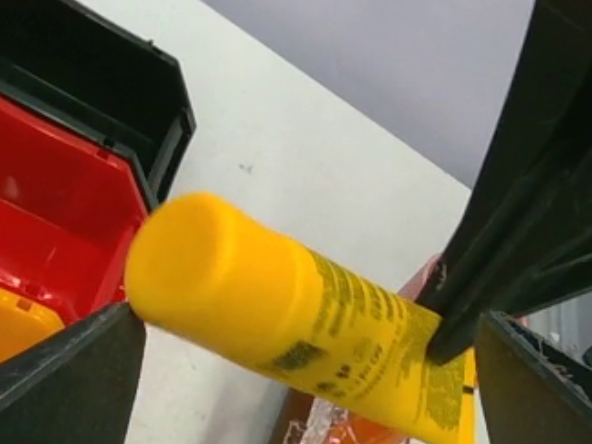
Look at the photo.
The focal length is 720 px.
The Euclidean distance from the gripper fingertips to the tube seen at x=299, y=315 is 0.2 cm.
